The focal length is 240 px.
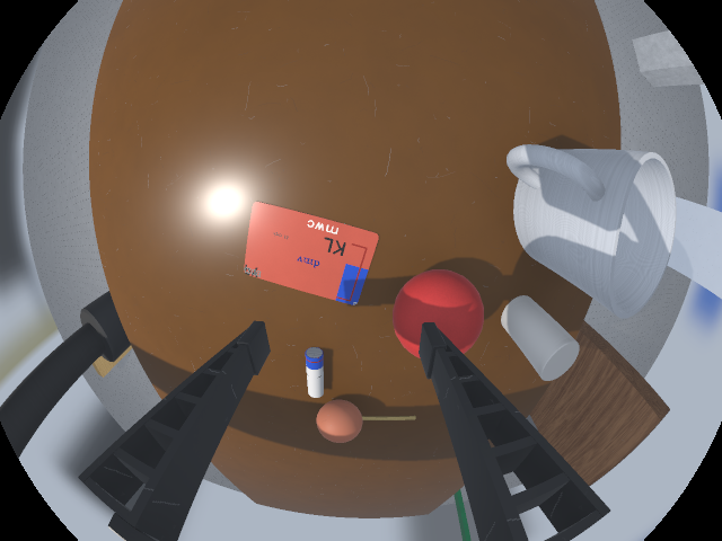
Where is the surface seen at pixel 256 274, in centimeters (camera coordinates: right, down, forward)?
(-7.5, 0.3, 16.4)

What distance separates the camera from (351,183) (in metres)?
0.141

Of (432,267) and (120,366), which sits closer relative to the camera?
(432,267)

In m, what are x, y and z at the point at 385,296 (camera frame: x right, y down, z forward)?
(0.017, 0.019, 0.170)

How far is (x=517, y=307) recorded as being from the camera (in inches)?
6.30

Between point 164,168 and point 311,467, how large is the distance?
419 mm

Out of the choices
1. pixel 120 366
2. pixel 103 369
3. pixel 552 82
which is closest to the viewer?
pixel 552 82

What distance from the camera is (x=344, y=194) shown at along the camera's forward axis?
5.67 inches

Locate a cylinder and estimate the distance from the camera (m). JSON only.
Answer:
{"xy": [539, 337], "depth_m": 0.126}

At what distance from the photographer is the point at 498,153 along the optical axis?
130 millimetres

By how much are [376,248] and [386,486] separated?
17.30 inches

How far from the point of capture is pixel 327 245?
0.155 meters

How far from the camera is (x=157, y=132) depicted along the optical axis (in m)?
0.122

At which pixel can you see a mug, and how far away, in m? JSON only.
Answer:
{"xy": [595, 221], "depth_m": 0.072}

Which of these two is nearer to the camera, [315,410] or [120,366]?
[315,410]

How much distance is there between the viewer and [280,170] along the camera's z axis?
0.138m

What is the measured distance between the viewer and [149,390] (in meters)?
1.504

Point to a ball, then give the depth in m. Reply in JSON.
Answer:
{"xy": [440, 308], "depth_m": 0.116}

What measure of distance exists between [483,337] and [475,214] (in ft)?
0.344

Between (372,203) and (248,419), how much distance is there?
28.3cm

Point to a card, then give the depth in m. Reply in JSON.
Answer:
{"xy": [308, 253], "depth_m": 0.158}

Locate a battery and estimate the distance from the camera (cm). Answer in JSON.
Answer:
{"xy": [315, 371], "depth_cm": 18.0}
